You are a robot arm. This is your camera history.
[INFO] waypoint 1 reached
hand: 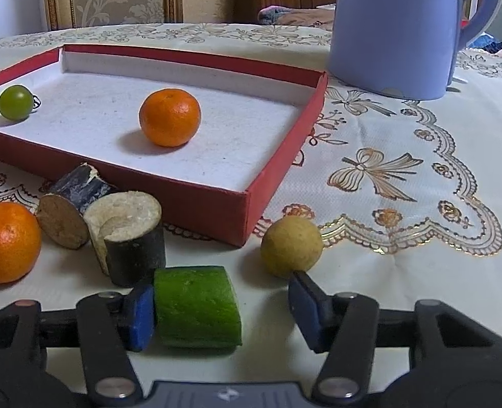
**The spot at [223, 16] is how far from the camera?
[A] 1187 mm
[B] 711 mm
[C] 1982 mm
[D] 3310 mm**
[A] 1187 mm

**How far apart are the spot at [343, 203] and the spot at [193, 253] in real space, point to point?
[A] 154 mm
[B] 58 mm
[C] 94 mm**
[C] 94 mm

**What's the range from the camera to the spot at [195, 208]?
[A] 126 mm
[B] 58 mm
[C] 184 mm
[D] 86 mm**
[C] 184 mm

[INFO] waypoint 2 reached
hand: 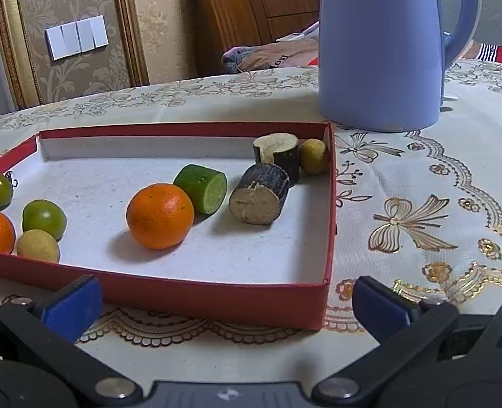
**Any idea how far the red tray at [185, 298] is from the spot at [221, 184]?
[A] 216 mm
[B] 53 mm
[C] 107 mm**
[C] 107 mm

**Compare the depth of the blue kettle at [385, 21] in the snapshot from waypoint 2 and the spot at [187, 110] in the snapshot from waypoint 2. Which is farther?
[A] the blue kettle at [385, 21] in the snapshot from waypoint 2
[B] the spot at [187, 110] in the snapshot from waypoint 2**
[B] the spot at [187, 110] in the snapshot from waypoint 2

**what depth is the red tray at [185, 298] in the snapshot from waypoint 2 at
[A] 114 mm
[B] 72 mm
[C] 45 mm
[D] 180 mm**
[D] 180 mm

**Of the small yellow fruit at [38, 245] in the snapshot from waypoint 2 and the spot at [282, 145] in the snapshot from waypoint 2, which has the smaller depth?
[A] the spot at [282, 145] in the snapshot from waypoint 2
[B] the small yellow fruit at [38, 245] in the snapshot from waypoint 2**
[B] the small yellow fruit at [38, 245] in the snapshot from waypoint 2

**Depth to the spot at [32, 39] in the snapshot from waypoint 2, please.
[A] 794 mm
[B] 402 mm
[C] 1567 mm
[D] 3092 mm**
[A] 794 mm

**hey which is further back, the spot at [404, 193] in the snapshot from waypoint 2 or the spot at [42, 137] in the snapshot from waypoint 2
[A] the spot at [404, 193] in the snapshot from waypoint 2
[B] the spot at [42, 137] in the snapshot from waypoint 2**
[B] the spot at [42, 137] in the snapshot from waypoint 2

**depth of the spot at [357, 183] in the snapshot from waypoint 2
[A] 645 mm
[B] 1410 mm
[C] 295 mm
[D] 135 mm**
[C] 295 mm

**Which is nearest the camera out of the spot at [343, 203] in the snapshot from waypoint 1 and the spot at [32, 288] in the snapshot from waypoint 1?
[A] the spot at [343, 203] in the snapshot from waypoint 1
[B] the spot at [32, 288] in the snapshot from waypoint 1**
[B] the spot at [32, 288] in the snapshot from waypoint 1

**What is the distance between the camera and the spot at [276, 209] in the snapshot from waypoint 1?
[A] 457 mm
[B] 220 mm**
[B] 220 mm

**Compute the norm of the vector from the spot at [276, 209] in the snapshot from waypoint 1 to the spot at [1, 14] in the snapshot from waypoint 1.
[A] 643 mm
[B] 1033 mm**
[B] 1033 mm

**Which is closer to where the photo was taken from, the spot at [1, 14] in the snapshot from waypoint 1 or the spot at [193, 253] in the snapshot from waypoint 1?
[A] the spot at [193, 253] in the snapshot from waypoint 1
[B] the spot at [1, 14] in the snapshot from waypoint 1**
[A] the spot at [193, 253] in the snapshot from waypoint 1

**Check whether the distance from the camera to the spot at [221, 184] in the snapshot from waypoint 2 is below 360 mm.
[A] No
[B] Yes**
[B] Yes

